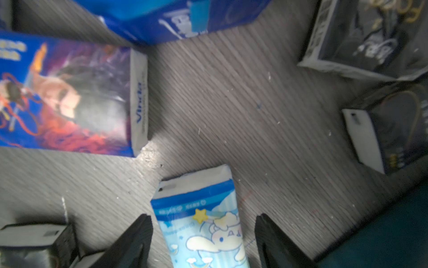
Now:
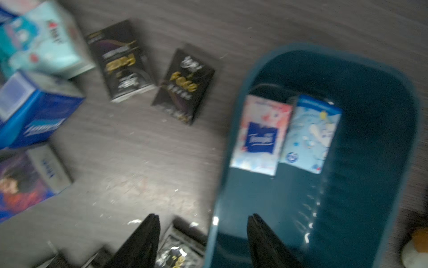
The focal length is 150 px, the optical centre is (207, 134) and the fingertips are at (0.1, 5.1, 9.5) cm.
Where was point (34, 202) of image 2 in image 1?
[92, 150]
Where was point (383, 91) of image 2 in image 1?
out of view
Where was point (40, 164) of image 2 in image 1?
[134, 89]
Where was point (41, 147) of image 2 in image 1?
[142, 57]
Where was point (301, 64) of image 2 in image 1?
out of view
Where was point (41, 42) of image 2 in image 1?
out of view
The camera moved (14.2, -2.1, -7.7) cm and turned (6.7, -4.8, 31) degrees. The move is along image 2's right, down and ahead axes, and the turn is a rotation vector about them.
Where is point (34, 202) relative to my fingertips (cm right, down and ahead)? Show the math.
In image 1: (92, 150)
Lens distortion: small
Corrected for the turn = (92, 150) rotated by (-6.7, 4.8, -31) degrees = (134, 219)
Disparity in x = 134 - 34 = 100 px
Pixels from centre = 134 - 207 = -73 px
Depth = (focal length · move right - pixels from centre · move ahead) / disparity = (150 · 14.2 - (-73) · (-7.7)) / 100 = (2130 - 562.1) / 100 = 1567.9 / 100 = 15.7 cm
Right of the camera ≈ -18.2 cm
Down from the camera ≈ 6.6 cm
Offset = (right, down, depth) - fingertips = (-18.2, 6.6, 15.7) - (0.1, 5.1, 9.5) = (-18.3, 1.5, 6.2) cm
Is that point where the fingertips would close? no
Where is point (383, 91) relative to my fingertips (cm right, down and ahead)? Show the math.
In image 1: out of view, so can't triangulate
Depth ≈ 13.7 cm
Right of the camera ≈ 16.2 cm
Down from the camera ≈ -3.7 cm
Offset = (right, down, depth) - fingertips = (16.2, -3.7, 13.7) - (0.1, 5.1, 9.5) = (16.1, -8.8, 4.2) cm
Is that point where the fingertips would close? no
